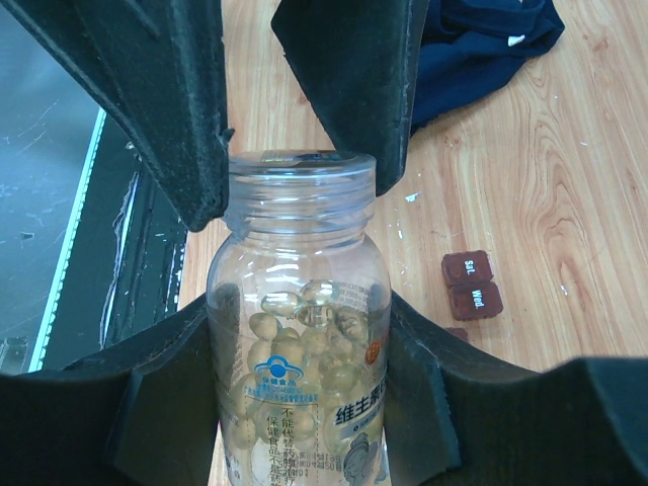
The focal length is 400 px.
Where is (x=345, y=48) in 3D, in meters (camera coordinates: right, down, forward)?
(0.007, -0.057, 0.116)

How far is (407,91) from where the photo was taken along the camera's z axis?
10.7cm

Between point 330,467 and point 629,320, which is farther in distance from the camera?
point 629,320

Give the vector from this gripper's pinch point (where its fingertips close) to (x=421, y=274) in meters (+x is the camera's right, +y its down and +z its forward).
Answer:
(0.099, 0.012, 0.214)

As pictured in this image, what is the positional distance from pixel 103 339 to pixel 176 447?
32.1 centimetres

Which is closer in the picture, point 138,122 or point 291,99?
point 138,122

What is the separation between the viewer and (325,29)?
0.120 m

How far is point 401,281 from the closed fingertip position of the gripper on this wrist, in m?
0.228

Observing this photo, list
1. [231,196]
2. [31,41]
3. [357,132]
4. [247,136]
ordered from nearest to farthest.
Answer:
[231,196]
[357,132]
[247,136]
[31,41]

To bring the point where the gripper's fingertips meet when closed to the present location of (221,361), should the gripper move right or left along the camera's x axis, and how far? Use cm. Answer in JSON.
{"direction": "left", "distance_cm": 1.9}

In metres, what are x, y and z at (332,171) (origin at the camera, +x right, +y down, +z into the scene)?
(0.002, -0.014, 0.083)

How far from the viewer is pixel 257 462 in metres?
0.098

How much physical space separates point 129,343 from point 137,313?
0.310 metres

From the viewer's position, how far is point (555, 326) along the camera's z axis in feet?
1.105

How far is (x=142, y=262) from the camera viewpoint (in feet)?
1.266

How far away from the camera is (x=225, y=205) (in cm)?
7.7

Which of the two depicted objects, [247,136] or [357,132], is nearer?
[357,132]

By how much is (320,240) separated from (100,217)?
39.4 cm

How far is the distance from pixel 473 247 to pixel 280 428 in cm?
31.8

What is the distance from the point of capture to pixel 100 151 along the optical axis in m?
0.440

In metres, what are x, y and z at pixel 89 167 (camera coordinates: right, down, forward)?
(-0.256, -0.081, 0.432)

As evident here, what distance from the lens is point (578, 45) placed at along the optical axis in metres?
0.458

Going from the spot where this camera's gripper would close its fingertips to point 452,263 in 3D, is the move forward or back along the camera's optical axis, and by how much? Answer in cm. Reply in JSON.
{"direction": "forward", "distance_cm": 19.3}

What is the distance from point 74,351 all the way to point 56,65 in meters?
0.373

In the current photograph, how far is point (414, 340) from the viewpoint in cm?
8.9

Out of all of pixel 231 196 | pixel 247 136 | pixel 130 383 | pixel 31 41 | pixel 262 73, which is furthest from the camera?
pixel 31 41

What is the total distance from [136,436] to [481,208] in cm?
37.5
